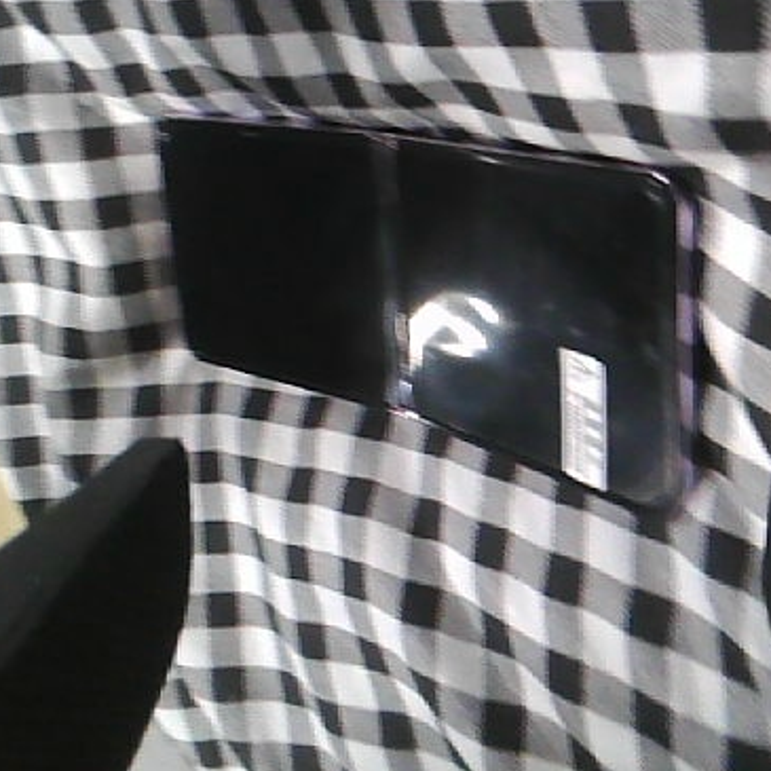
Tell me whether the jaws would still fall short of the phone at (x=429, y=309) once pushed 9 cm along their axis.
yes
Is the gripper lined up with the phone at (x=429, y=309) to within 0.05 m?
yes
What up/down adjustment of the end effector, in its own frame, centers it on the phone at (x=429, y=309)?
down: 2.8 cm
